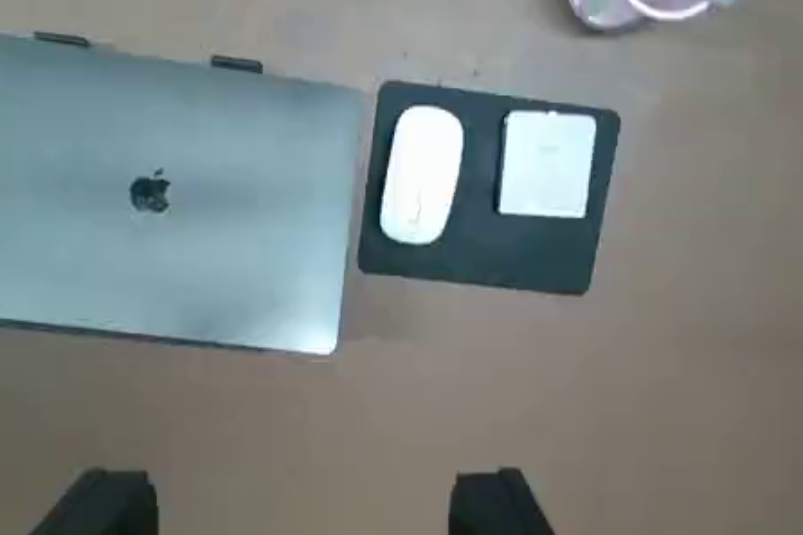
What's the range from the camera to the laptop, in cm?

51.8 cm

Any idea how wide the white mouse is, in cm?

5.7 cm

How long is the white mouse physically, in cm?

11.3 cm

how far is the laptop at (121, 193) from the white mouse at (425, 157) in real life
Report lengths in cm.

23.7 cm

